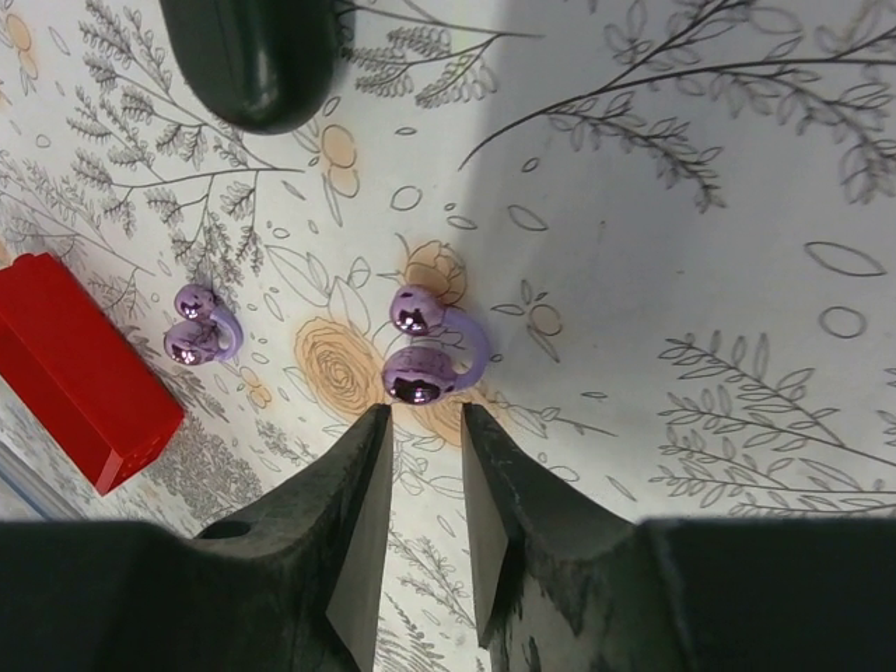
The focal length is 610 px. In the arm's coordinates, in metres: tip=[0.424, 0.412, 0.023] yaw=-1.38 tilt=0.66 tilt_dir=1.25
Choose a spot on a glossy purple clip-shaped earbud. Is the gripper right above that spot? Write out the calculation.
Glossy purple clip-shaped earbud: at (195, 349)
Spot straight below the gripper: (431, 412)
Error right in the image ≈ -0.099 m
Error up in the image ≈ -0.019 m, after correcting for the viewing angle (in raw pixels, the point is above the landing spot)
Image right, in the arm's axes = (cos(yaw), sin(yaw)) = (cos(-1.38), sin(-1.38)) = (0.190, -0.982)
Image up, in the arm's axes = (-sin(yaw), cos(yaw)) = (0.982, 0.190)
Move = error right × image right + error up × image up = -0.099 × (0.190, -0.982) + (-0.019) × (0.982, 0.190) = (-0.037, 0.094) m
Target = tip + move = (0.424, 0.412) + (-0.037, 0.094) = (0.387, 0.506) m
Distance to move = √((-0.037)² + 0.094²) = 0.101 m
Lined up (within 0.02 m)? 0.101 ≥ 0.02, so no
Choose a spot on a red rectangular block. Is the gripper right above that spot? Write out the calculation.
Red rectangular block: at (63, 357)
Spot straight below the gripper: (431, 412)
Error right in the image ≈ -0.178 m
Error up in the image ≈ -0.044 m, after correcting for the viewing angle (in raw pixels, the point is above the landing spot)
Image right, in the arm's axes = (cos(yaw), sin(yaw)) = (cos(-1.38), sin(-1.38)) = (0.190, -0.982)
Image up, in the arm's axes = (-sin(yaw), cos(yaw)) = (0.982, 0.190)
Move = error right × image right + error up × image up = -0.178 × (0.190, -0.982) + (-0.044) × (0.982, 0.190) = (-0.077, 0.166) m
Target = tip + move = (0.424, 0.412) + (-0.077, 0.166) = (0.347, 0.578) m
Distance to move = √((-0.077)² + 0.166²) = 0.183 m
Lined up (within 0.02 m)? 0.183 ≥ 0.02, so no
